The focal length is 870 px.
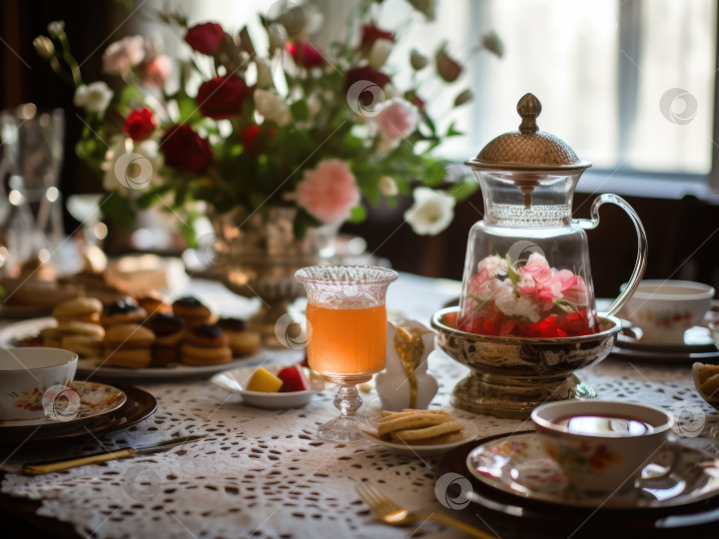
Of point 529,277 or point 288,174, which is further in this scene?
point 288,174

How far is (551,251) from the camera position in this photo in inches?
46.0

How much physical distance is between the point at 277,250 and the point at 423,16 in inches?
19.9

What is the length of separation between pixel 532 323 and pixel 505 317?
4cm

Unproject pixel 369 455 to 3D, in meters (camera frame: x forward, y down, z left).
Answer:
(1.02, 0.22, -0.01)

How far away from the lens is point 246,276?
1.62m

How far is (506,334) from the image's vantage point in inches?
44.7

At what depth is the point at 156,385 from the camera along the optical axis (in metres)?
1.33

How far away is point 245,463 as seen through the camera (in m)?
0.99

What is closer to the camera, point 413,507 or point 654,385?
point 413,507

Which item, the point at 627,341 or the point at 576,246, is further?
the point at 627,341

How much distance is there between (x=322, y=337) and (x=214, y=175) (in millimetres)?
554

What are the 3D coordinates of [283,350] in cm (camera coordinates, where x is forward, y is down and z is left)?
(153, 14, 13)

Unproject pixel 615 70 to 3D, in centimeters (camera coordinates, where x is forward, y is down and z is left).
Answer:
(363, -83, -107)

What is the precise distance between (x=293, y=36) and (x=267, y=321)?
1.72ft

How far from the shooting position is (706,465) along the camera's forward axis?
34.7 inches

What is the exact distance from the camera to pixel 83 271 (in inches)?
74.5

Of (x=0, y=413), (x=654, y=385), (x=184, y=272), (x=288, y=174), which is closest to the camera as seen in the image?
(x=0, y=413)

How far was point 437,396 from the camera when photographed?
1270 millimetres

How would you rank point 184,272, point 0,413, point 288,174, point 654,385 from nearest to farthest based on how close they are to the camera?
point 0,413 < point 654,385 < point 288,174 < point 184,272

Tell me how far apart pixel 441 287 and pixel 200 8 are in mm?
3698

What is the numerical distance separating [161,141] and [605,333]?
813 mm

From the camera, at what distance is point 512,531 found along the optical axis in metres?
0.80
